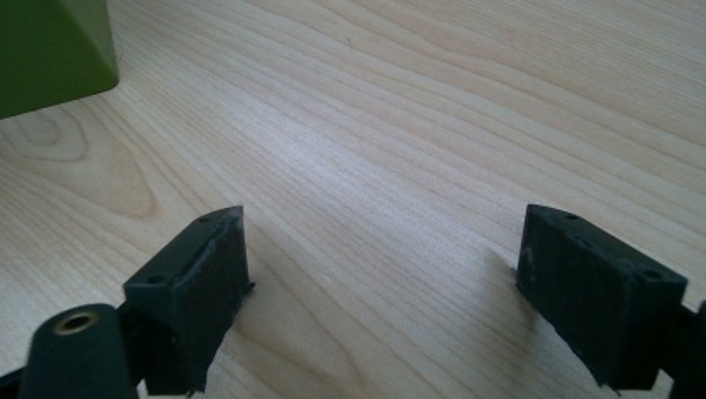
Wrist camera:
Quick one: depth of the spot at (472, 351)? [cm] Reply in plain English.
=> 12.7 cm.
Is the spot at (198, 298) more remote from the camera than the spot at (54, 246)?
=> no
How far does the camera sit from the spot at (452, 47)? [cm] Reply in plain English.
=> Maybe 19.5 cm.
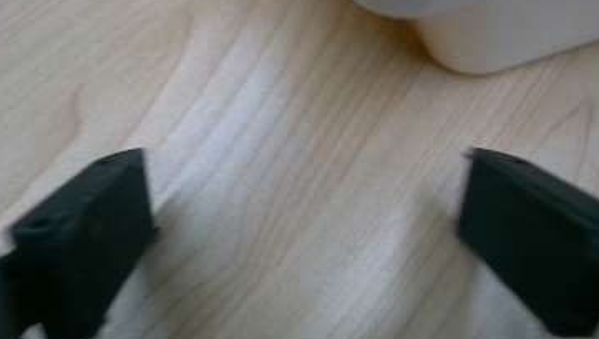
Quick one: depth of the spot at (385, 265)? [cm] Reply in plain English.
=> 10.1 cm.
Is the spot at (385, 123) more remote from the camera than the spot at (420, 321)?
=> yes
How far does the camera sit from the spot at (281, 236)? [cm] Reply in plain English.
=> Maybe 10.2 cm.
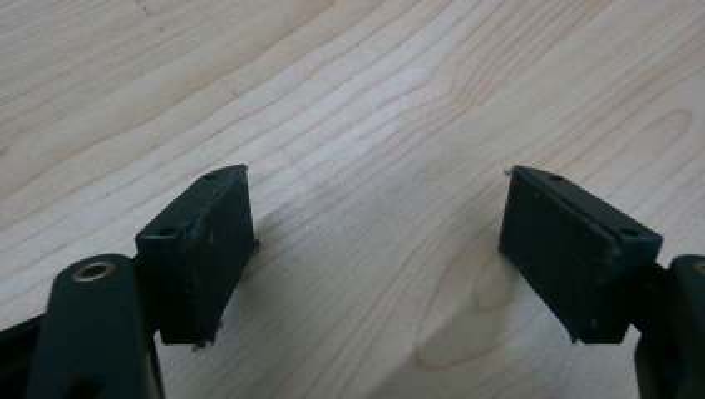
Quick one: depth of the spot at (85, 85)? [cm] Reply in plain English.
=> 13.2 cm.
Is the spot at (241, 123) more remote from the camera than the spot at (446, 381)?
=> yes
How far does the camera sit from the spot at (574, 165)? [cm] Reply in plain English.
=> Maybe 11.8 cm.
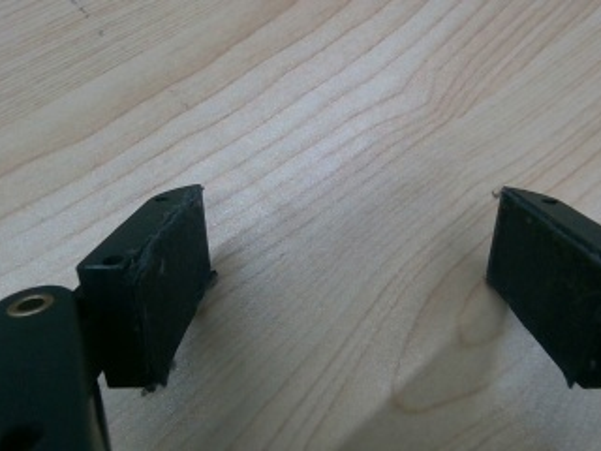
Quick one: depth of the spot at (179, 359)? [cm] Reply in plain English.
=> 10.2 cm.
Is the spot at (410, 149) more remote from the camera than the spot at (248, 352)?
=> yes
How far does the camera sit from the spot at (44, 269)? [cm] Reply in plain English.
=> Maybe 11.2 cm.
